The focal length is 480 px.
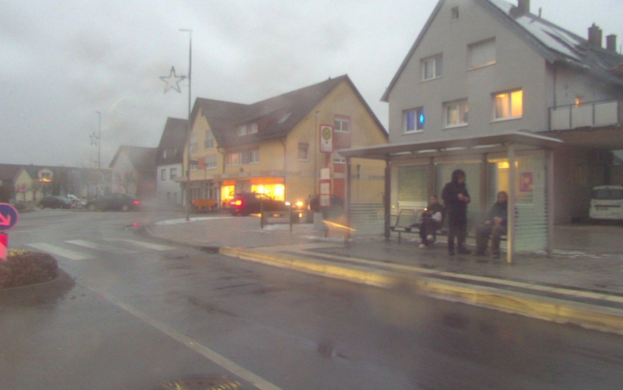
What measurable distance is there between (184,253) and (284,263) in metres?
3.75

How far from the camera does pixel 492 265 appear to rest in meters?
9.67

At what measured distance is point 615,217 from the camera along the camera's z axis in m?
20.8

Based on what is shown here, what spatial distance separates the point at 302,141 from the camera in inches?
1634

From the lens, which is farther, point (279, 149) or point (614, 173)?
point (279, 149)

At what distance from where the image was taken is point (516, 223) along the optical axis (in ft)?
31.6

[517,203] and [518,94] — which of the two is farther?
[518,94]

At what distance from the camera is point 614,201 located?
68.2 feet

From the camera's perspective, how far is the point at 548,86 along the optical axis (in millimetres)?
21414

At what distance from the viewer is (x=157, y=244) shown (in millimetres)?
14039

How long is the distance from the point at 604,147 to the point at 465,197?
55.0 feet

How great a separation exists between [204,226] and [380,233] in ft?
29.3

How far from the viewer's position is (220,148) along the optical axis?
49.6 metres

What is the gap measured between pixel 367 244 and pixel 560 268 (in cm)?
524

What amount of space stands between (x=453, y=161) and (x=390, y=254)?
290cm

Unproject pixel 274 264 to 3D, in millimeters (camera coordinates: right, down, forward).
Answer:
(-735, 1325, 9604)

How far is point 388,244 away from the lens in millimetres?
12755

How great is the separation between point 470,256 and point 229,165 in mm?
41994

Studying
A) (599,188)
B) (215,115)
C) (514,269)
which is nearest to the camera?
(514,269)

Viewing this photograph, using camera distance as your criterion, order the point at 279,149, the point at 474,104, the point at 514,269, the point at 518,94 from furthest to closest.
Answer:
the point at 279,149
the point at 474,104
the point at 518,94
the point at 514,269

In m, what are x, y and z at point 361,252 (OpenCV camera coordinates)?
(1.12, 1.24, 10.78)

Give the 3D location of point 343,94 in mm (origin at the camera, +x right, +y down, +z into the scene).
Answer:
(2990, -9003, 44275)

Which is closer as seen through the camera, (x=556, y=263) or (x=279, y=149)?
(x=556, y=263)
